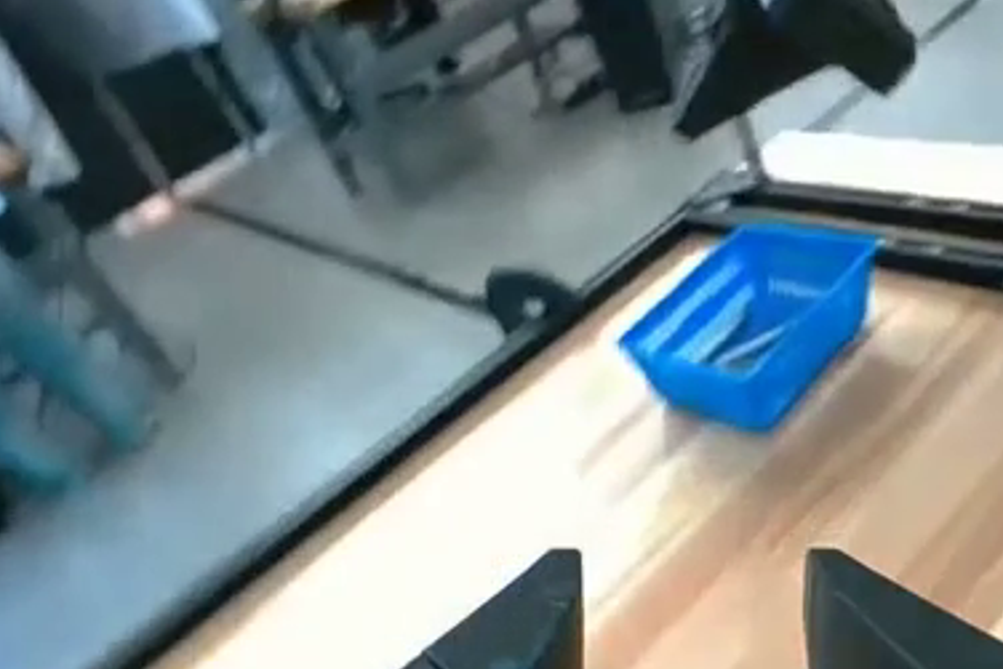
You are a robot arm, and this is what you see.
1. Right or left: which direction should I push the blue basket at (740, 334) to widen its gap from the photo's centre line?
right
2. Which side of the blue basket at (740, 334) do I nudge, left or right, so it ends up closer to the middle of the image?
right
